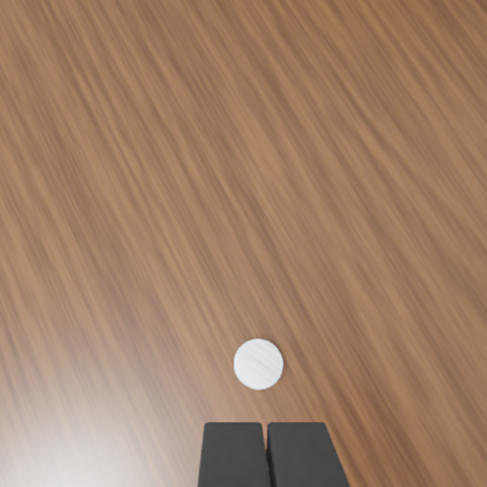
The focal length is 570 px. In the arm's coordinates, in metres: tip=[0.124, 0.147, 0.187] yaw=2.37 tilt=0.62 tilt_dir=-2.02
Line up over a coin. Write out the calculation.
Coin: pixel (258, 363)
Spot straight below the gripper: (300, 393)
Error right in the picture ~ -0.015 m
Error up in the picture ~ 0.011 m
Picture right, in the arm's axes = (cos(yaw), sin(yaw)) = (cos(2.37), sin(2.37)) = (-0.717, 0.697)
Picture up, in the arm's axes = (-sin(yaw), cos(yaw)) = (-0.697, -0.717)
Move = error right * picture right + error up * picture up = -0.015 * (-0.717, 0.697) + 0.011 * (-0.697, -0.717) = (0.003, -0.018) m
Goal = tip + move = (0.124, 0.147) + (0.003, -0.018) = (0.127, 0.129) m
Distance to move = sqrt(0.003**2 + (-0.018)**2) = 0.018 m
Lined up to begin with (within 0.02 m)? 0.018 < 0.02, so yes
